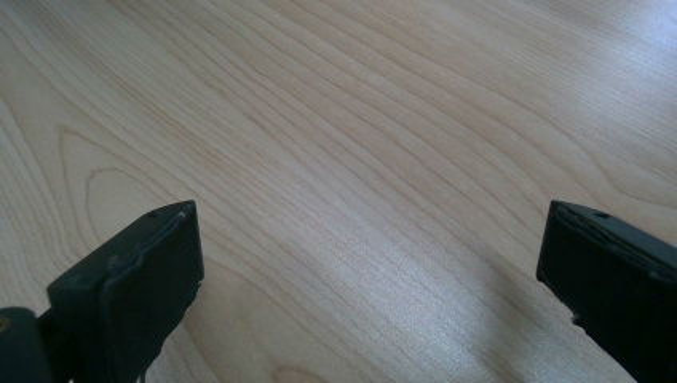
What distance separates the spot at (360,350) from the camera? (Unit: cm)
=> 9.9cm
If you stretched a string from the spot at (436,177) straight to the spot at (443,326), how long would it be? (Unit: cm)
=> 5.1cm
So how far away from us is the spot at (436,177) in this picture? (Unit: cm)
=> 12.6cm
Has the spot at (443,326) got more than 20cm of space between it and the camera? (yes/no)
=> no
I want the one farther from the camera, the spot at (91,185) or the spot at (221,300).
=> the spot at (91,185)
